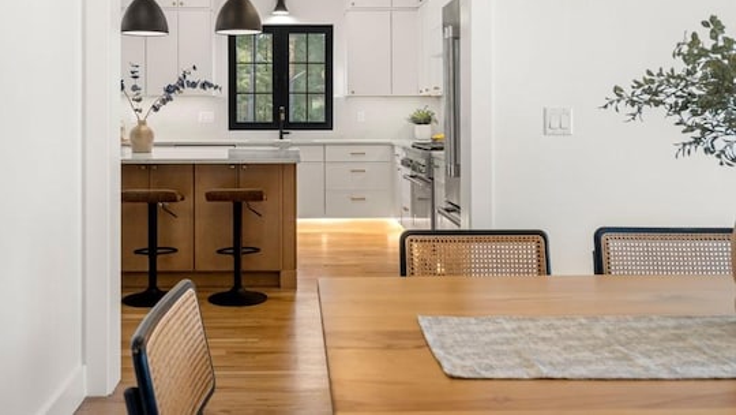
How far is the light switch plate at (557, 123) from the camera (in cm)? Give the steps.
Edge pixels: (543, 121), (572, 121)
True size ≈ 12.0 cm
Size in pixels = 572 - 543 = 29 px
Focal length ≈ 720 px
Depth = focal length · true size / size in pixels = 720 · 12.0 / 29 = 297.9 cm
